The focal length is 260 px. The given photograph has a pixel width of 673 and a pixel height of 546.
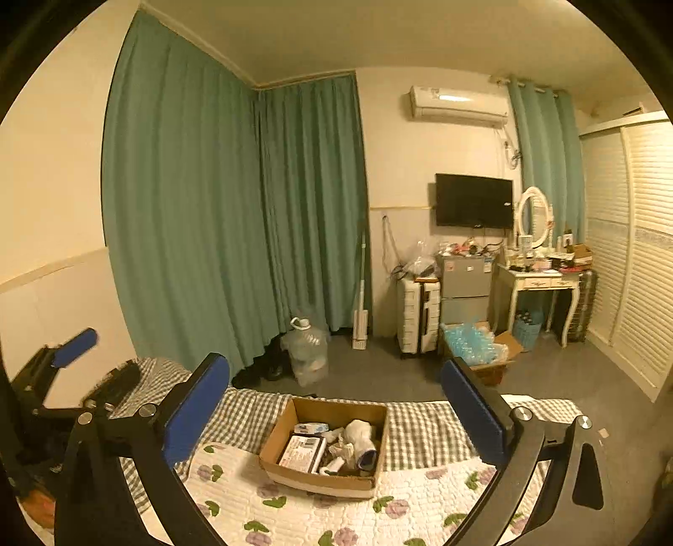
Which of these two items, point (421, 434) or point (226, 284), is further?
point (226, 284)

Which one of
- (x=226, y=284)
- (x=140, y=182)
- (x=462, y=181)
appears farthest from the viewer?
(x=462, y=181)

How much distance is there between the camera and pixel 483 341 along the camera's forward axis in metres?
1.374

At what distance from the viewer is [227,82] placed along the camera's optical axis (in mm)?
1356

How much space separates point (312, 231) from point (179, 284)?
123.3 cm

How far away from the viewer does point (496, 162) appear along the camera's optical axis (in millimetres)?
1692

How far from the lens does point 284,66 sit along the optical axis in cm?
157.1

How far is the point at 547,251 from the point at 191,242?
259.2 cm

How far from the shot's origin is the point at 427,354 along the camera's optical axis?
1920mm

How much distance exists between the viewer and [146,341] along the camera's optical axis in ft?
2.892

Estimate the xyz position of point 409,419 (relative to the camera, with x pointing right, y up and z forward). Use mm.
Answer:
(180, -333, 546)

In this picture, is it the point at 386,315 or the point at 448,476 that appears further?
the point at 386,315

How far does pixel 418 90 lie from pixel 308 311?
6.768 feet

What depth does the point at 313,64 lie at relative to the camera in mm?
1590

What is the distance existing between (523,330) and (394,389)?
1110mm

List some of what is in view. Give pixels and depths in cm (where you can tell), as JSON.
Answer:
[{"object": "cardboard box", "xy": [324, 479], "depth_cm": 34.1}, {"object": "quilted bed", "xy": [421, 504]}]

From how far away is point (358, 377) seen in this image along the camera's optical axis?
1.754m

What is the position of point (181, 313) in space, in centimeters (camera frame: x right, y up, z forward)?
(-77.3, -16.1, 114.2)
